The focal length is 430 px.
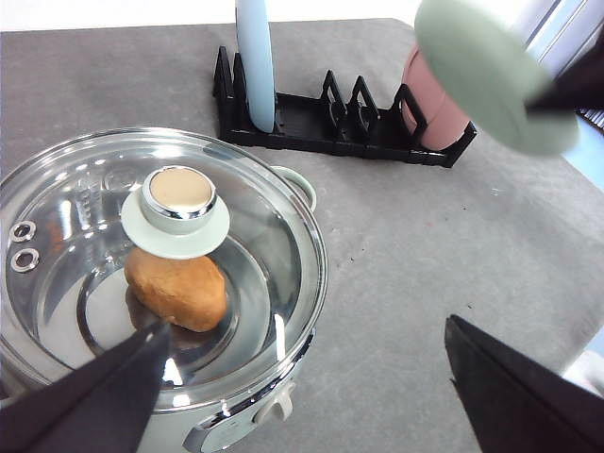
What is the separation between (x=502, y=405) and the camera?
0.095 metres

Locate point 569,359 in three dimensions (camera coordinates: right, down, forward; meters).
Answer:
(0.335, 0.175, 0.565)

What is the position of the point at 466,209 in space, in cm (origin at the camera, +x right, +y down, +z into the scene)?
(24.9, -2.6, 70.0)

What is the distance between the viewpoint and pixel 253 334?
1.324ft

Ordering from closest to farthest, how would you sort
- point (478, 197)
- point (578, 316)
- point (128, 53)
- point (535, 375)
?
point (535, 375) < point (578, 316) < point (128, 53) < point (478, 197)

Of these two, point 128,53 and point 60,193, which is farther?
point 128,53

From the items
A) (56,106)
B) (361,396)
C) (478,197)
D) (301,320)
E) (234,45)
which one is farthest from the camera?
(234,45)

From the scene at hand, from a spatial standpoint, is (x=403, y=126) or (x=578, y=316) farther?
(x=403, y=126)

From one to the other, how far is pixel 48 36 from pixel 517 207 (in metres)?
0.799

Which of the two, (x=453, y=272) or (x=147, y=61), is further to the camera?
(x=147, y=61)

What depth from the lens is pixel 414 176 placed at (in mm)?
714

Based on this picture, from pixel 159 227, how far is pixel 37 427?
21.9 centimetres

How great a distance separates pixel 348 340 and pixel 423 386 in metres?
0.094

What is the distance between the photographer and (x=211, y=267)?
36.1 centimetres

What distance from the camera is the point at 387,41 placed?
101.9 cm

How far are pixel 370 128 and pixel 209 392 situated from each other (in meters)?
0.511

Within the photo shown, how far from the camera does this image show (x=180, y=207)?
27.5cm

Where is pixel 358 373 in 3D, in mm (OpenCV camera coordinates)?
(47, 157, 456)

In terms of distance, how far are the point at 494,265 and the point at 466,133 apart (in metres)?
0.224

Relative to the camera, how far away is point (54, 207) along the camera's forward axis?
33.4cm

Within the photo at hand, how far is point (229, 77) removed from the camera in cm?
59.1

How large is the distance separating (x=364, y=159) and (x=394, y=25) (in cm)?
58.0

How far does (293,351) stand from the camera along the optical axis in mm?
304
